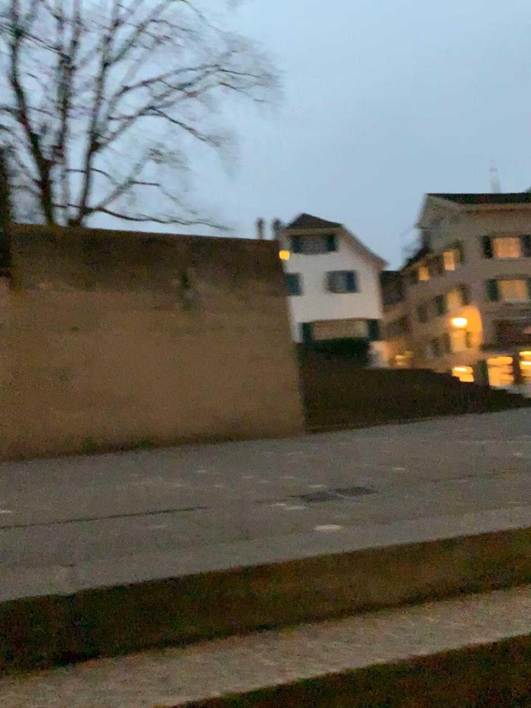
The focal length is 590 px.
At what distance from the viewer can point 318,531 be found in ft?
6.12

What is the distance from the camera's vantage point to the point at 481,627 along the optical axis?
1433 millimetres

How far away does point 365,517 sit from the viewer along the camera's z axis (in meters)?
2.09

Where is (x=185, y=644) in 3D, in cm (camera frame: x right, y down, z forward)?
(-20, 74, 147)

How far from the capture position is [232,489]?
11.9ft

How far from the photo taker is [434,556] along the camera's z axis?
1732 millimetres

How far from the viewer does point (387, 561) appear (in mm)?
1682

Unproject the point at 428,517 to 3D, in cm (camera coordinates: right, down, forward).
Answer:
(54, 56, 195)

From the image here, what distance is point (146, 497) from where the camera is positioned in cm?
346

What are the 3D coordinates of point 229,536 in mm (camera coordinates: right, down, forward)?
(-113, 620, 1928)

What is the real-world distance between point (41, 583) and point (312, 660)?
2.29 ft

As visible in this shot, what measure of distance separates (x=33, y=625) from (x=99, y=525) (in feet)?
4.41

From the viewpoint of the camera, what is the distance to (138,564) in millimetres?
1576

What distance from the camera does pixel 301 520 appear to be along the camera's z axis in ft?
7.25

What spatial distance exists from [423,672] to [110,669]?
719 millimetres
